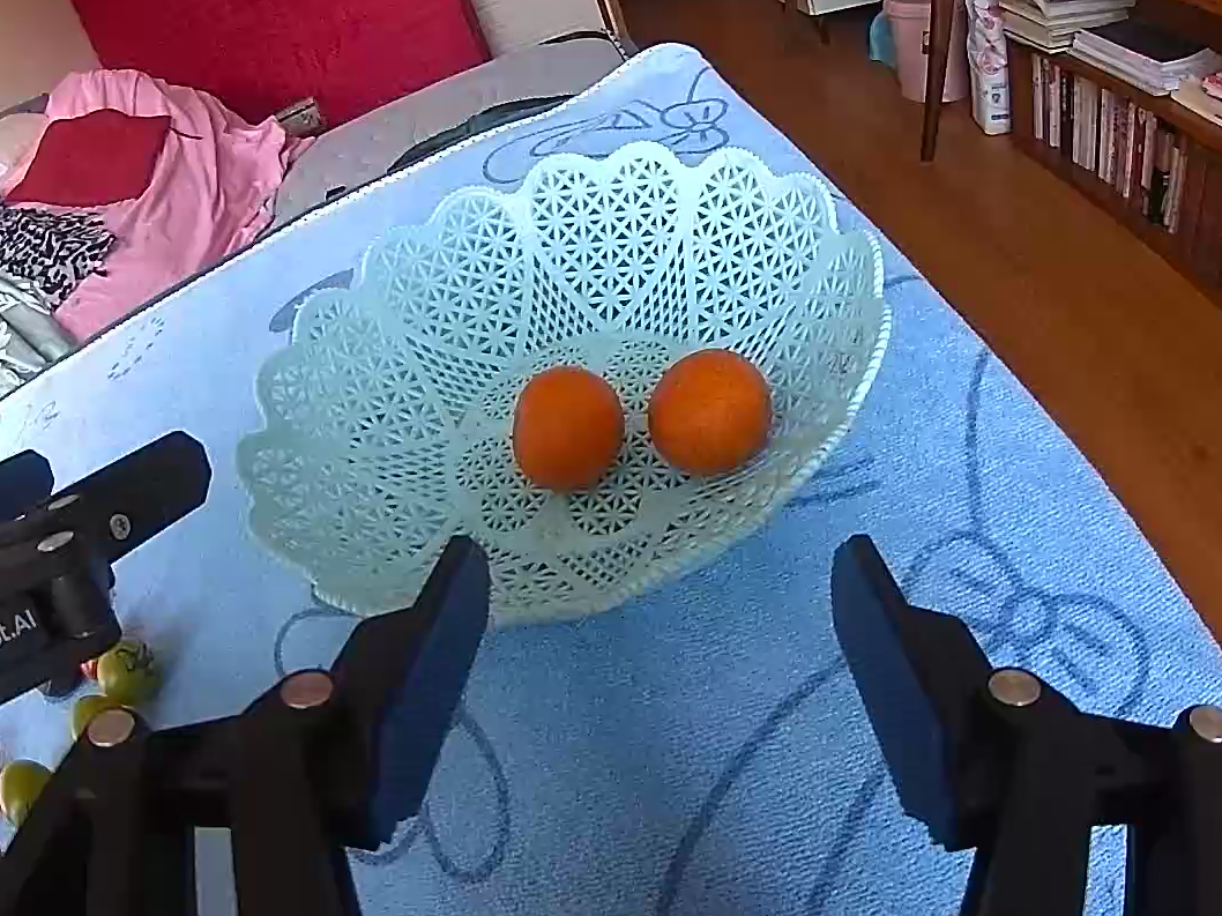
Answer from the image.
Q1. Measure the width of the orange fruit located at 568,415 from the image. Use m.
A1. My estimate is 0.033 metres.

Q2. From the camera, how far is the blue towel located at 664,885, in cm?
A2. About 13.5 centimetres from the camera.

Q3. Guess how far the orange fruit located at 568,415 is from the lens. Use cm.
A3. About 20.8 centimetres.

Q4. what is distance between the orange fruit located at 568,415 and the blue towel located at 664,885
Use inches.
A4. It's about 5.2 inches.

